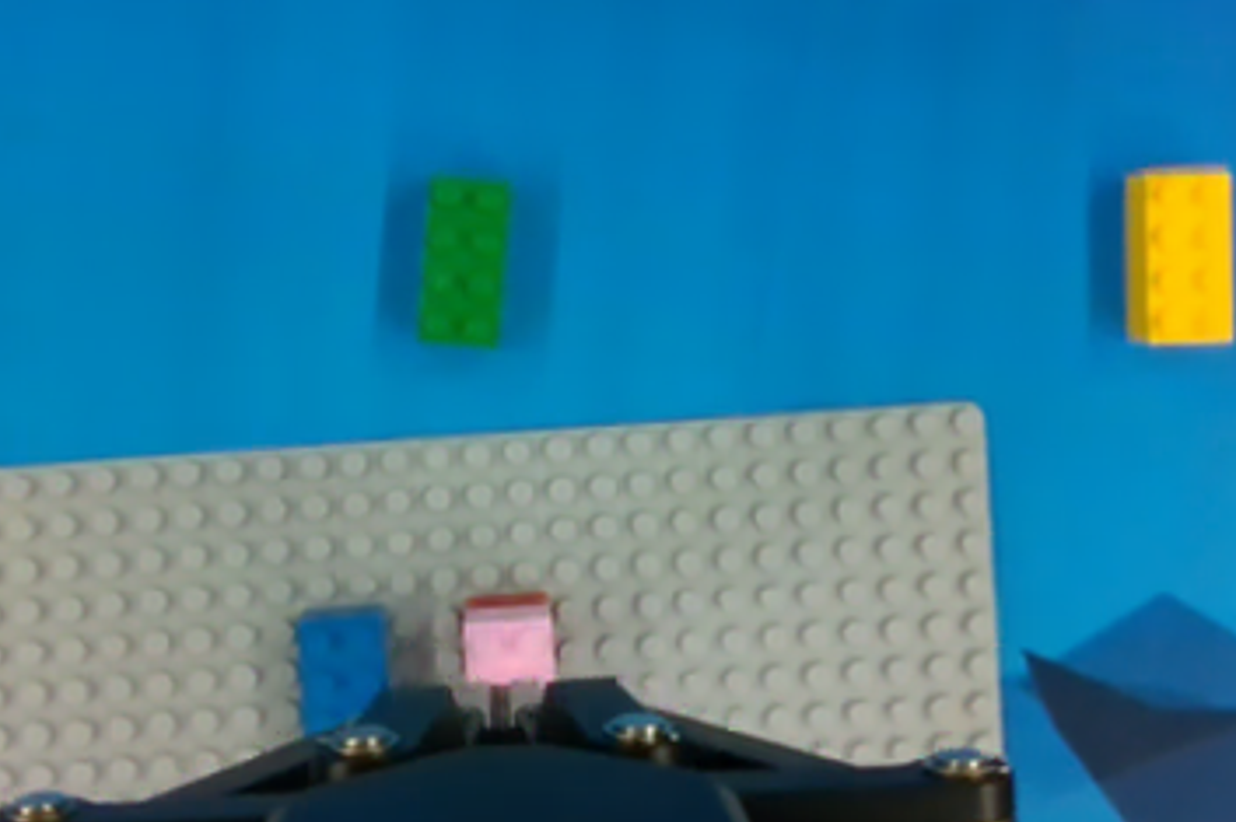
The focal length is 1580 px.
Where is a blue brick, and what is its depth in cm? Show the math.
Position in the image: (337, 634)
Opposite edges: (299, 669), (386, 669)
Size in pixels = 386 - 299 = 87 px
Physical size ≈ 1.7 cm
Depth = focal length · physical size / size in pixels = 1580 · 1.7 / 87 = 30.9 cm
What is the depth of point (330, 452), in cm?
30.7
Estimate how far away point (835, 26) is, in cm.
30.9
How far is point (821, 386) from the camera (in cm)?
31.2
